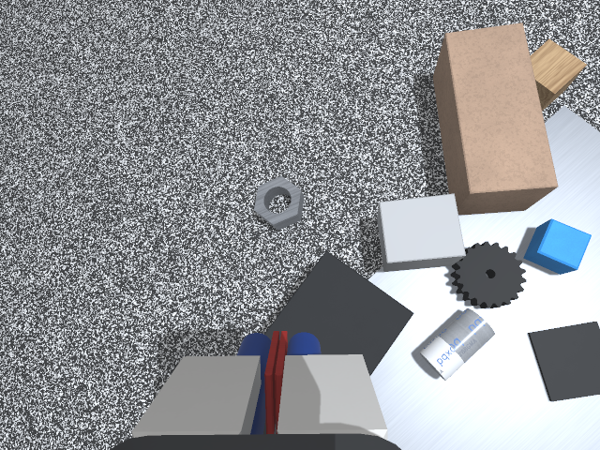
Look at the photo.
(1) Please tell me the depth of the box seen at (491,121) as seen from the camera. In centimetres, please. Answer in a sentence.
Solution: It's 28 cm away.
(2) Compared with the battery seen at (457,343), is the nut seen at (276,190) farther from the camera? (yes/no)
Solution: yes
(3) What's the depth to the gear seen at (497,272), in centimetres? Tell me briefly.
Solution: Maybe 30 cm.
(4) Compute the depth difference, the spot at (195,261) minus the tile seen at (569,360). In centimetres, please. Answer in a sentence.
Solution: It's 7 cm farther away.
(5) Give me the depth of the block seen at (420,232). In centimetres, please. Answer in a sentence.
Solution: I'd say 28 cm.
